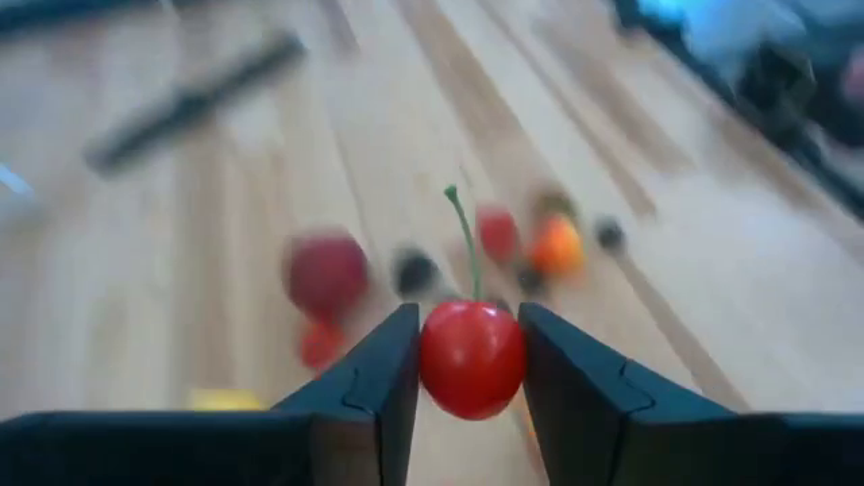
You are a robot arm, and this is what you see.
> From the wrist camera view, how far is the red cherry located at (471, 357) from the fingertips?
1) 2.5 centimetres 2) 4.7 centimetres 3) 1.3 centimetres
1)
